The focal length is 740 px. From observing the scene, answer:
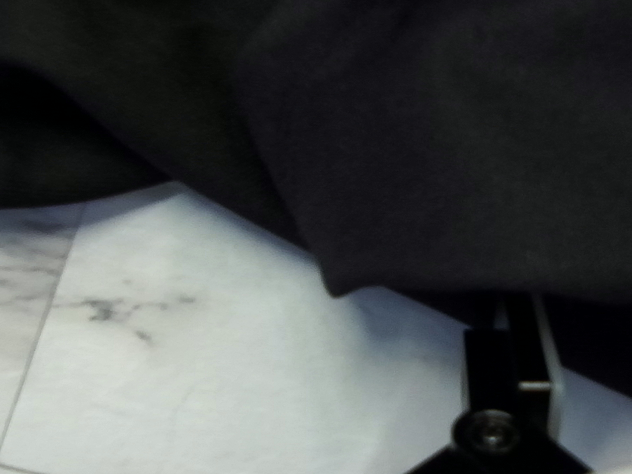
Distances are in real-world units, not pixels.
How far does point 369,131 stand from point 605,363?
9.2cm

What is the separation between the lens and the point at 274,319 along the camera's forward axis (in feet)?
0.579

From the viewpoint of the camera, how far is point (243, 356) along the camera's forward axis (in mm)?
177

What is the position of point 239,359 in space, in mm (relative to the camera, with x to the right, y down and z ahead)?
(-17, 29, 177)

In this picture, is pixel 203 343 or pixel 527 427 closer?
pixel 527 427

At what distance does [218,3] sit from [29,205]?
54 millimetres

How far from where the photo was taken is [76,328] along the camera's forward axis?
171mm

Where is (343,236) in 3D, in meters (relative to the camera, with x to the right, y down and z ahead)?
(0.006, 0.000, 0.145)

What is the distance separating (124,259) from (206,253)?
1.7 cm

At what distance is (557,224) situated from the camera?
0.429 ft

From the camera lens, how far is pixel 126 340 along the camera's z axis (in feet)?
0.567

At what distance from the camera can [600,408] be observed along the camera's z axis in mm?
192

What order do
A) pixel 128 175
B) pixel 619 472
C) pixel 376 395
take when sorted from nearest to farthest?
pixel 619 472 < pixel 128 175 < pixel 376 395

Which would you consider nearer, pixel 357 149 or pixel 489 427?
pixel 489 427

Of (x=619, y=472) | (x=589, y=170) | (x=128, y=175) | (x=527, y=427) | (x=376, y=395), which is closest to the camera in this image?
(x=619, y=472)

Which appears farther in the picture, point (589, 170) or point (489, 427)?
point (589, 170)

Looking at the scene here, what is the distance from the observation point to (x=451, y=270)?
135 millimetres

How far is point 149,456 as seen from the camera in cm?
17.7

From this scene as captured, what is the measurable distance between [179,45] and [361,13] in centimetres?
3.5

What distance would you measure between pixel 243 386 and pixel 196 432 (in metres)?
0.015

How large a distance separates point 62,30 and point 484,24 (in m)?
0.075

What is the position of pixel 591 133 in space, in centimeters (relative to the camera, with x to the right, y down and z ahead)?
(5.1, -1.9, 13.3)

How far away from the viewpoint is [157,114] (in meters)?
0.149
